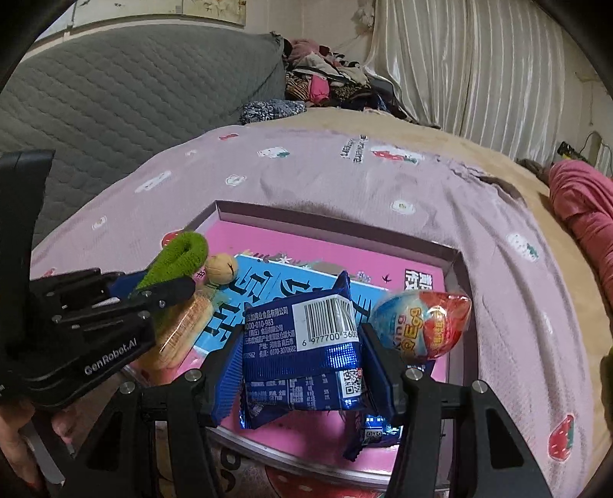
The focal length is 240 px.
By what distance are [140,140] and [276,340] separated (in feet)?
2.534

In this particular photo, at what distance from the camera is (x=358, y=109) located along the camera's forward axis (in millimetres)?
1293

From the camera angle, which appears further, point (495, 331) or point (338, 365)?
point (495, 331)

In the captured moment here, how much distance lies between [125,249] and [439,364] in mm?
385

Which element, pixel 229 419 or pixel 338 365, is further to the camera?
pixel 229 419

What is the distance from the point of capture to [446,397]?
61 mm

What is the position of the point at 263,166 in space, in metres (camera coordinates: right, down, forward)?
(-0.075, -0.187, 0.404)

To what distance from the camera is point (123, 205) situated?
1.100ft

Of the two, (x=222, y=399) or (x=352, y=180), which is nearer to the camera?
(x=222, y=399)

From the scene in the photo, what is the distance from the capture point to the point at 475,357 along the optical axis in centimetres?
13.5

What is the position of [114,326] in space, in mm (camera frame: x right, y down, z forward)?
(-88, 28, 81)

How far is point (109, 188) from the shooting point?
1.303 ft

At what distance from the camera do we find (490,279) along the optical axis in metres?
0.211

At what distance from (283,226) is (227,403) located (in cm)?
22.1

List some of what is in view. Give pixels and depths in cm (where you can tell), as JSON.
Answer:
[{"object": "hair tie", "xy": [176, 259]}, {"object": "book", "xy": [268, 291], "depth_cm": 21.5}, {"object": "box", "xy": [345, 228], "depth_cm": 25.0}, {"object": "foil-wrapped toy egg", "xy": [422, 326], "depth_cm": 13.8}, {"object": "blue snack packet", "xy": [307, 345], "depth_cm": 9.3}]

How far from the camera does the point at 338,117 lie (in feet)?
3.130

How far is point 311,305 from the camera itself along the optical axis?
102mm
